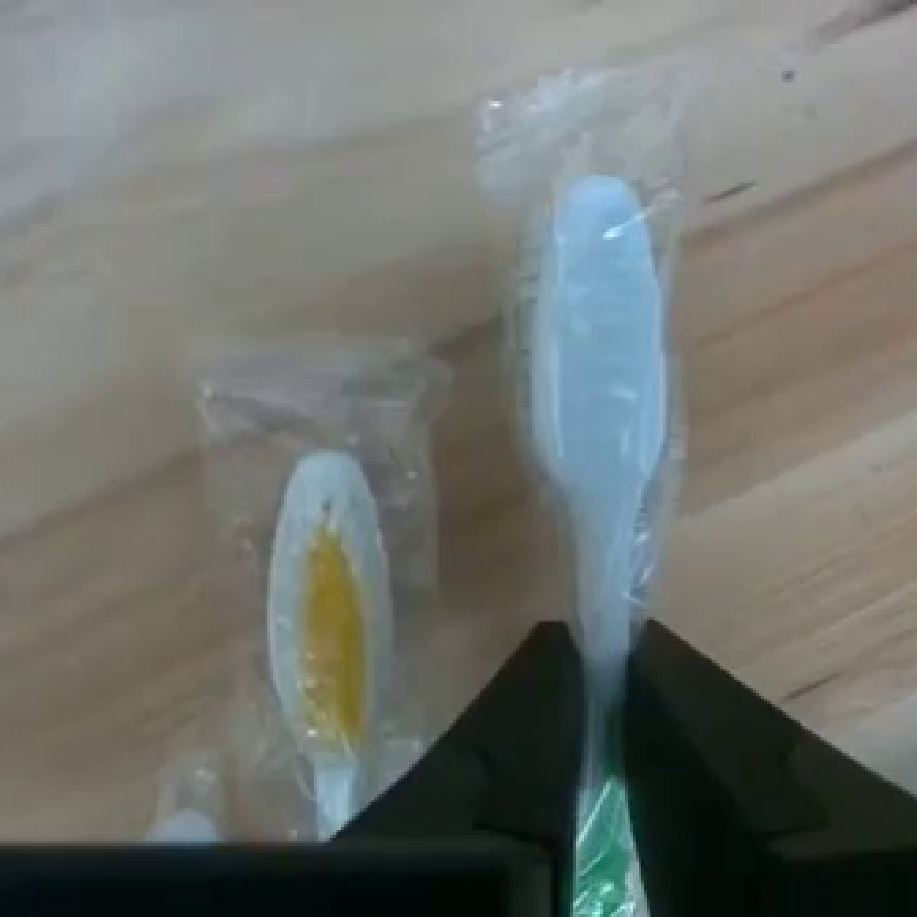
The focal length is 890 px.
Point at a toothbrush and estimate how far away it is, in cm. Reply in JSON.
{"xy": [331, 604], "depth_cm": 10.5}
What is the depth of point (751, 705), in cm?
8.1
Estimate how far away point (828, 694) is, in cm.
13.0
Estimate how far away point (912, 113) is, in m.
0.109
